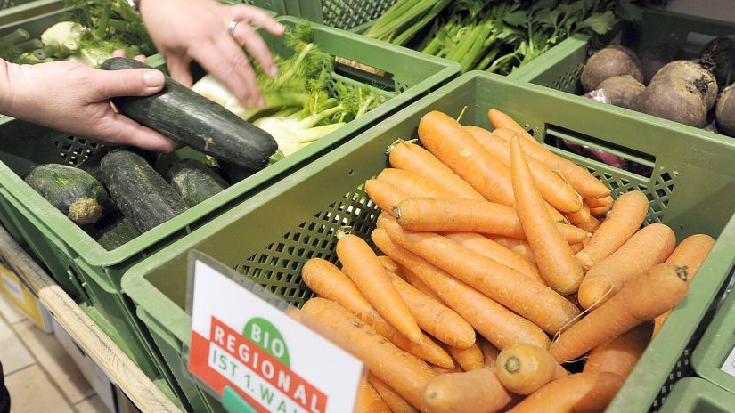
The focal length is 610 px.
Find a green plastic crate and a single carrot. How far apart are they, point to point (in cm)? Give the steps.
Green plastic crate: pixel (338, 201), depth ~ 58.9 cm
Single carrot: pixel (468, 217), depth ~ 54.7 cm
Gap across the image ~ 12.2 cm
Depth gap = 58.9 - 54.7 = 4.2 cm
Straight-line distance = sqrt(gap across the image**2 + depth gap**2) = sqrt(12.2**2 + 4.2**2) = 12.9 cm
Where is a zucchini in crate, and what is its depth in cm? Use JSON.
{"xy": [196, 120], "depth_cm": 61.0}
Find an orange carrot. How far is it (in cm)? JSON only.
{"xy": [488, 277], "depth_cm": 51.8}
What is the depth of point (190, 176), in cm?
61.5
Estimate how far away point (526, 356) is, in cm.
40.6
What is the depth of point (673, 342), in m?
0.39
